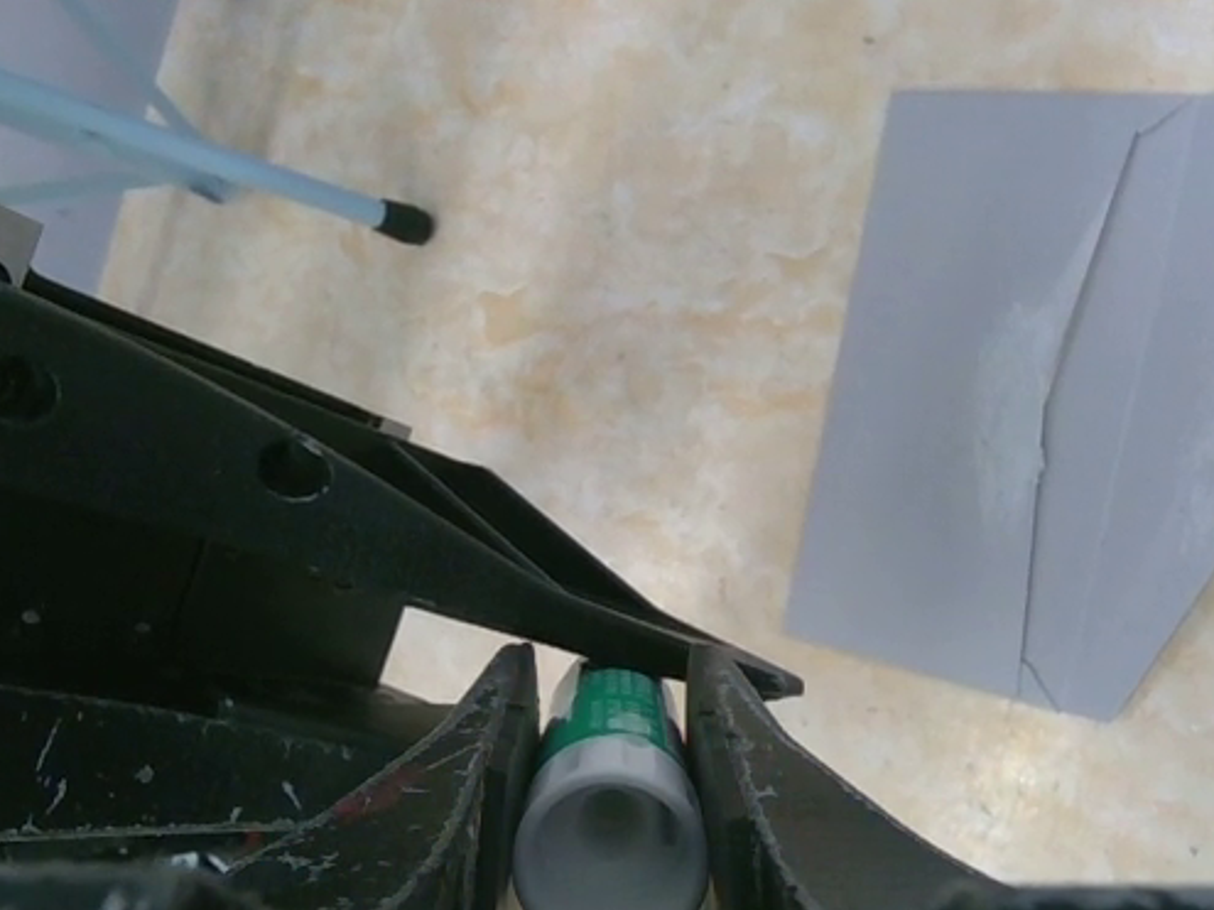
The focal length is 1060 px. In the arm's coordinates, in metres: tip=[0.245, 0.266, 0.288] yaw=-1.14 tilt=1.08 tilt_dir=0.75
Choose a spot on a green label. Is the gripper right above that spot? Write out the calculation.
Green label: at (614, 707)
Where the gripper would land: (619, 666)
Gap right in the picture ≈ 0.007 m
Gap up in the picture ≈ -0.004 m
Picture right, in the arm's axes = (cos(yaw), sin(yaw)) = (cos(-1.14), sin(-1.14)) = (0.418, -0.909)
Picture up, in the arm's axes = (-sin(yaw), cos(yaw)) = (0.909, 0.418)
Move = gap right · picture right + gap up · picture up = 0.007 · (0.418, -0.909) + (-0.004) · (0.909, 0.418) = (-0.001, -0.008) m
New position = tip + move = (0.245, 0.266) + (-0.001, -0.008) = (0.244, 0.258) m
Distance to move = √((-0.001)² + (-0.008)²) = 0.008 m
Lined up (within 0.02 m)? 0.008 < 0.02, so yes
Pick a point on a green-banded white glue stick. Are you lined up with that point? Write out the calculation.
Green-banded white glue stick: at (607, 862)
Where the gripper would land: (619, 666)
Gap right in the picture ≈ 0.017 m
Gap up in the picture ≈ -0.020 m
Picture right, in the arm's axes = (cos(yaw), sin(yaw)) = (cos(-1.14), sin(-1.14)) = (0.418, -0.909)
Picture up, in the arm's axes = (-sin(yaw), cos(yaw)) = (0.909, 0.418)
Move = gap right · picture right + gap up · picture up = 0.017 · (0.418, -0.909) + (-0.020) · (0.909, 0.418) = (-0.011, -0.024) m
New position = tip + move = (0.245, 0.266) + (-0.011, -0.024) = (0.234, 0.242) m
Distance to move = √((-0.011)² + (-0.024)²) = 0.026 m
Lined up (within 0.02 m)? 0.026 ≥ 0.02, so no
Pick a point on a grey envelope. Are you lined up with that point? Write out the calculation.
Grey envelope: at (1070, 403)
Where the gripper would land: (619, 666)
Gap right in the picture ≈ 0.026 m
Gap up in the picture ≈ 0.090 m
Picture right, in the arm's axes = (cos(yaw), sin(yaw)) = (cos(-1.14), sin(-1.14)) = (0.418, -0.909)
Picture up, in the arm's axes = (-sin(yaw), cos(yaw)) = (0.909, 0.418)
Move = gap right · picture right + gap up · picture up = 0.026 · (0.418, -0.909) + 0.090 · (0.909, 0.418) = (0.093, 0.014) m
New position = tip + move = (0.245, 0.266) + (0.093, 0.014) = (0.338, 0.280) m
Distance to move = √(0.093² + 0.014²) = 0.094 m
Lined up (within 0.02 m)? 0.094 ≥ 0.02, so no
